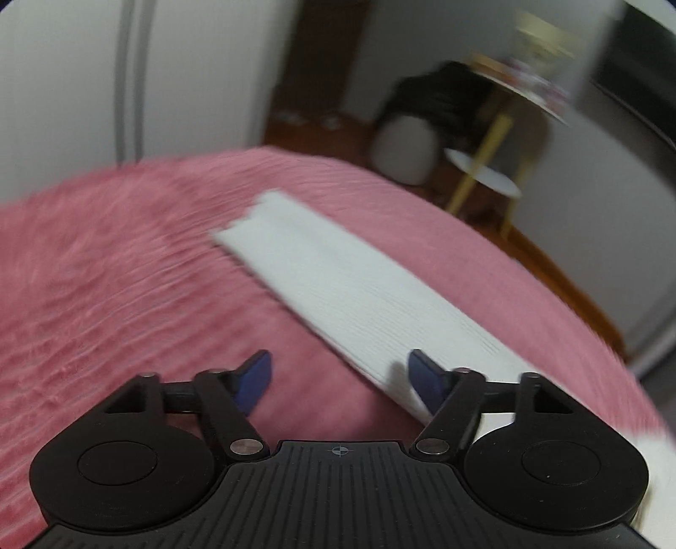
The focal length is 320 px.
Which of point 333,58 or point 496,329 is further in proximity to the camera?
point 333,58

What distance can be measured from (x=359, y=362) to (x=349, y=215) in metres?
0.143

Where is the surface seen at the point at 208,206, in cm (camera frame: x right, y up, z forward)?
(-10.9, 6.1, 24.2)

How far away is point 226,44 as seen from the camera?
75.7 cm

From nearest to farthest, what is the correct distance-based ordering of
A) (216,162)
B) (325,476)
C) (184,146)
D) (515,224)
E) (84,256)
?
(325,476) < (84,256) < (216,162) < (184,146) < (515,224)

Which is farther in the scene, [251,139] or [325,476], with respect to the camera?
[251,139]

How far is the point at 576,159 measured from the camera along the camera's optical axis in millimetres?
1096

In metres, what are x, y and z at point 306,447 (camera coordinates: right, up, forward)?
(-0.007, -0.036, 0.062)

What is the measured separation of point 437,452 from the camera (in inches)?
2.36

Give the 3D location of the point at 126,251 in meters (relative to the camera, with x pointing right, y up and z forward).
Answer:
(-0.150, 0.020, 0.185)

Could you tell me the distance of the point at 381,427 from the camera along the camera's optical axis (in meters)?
0.153

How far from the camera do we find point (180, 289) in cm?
18.1

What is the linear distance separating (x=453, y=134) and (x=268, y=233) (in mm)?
1357

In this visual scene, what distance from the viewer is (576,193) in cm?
115.3

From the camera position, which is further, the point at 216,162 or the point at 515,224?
the point at 515,224

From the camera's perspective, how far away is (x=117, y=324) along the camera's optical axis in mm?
148

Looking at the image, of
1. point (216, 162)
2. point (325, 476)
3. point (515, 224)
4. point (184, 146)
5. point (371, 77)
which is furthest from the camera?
point (371, 77)

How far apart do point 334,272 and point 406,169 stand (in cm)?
141.2

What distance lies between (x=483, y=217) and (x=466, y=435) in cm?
169.4

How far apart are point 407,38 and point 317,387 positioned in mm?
2089

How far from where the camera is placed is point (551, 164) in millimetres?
1206

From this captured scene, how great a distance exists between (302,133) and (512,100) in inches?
47.46

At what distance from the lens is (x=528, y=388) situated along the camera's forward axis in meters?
0.081
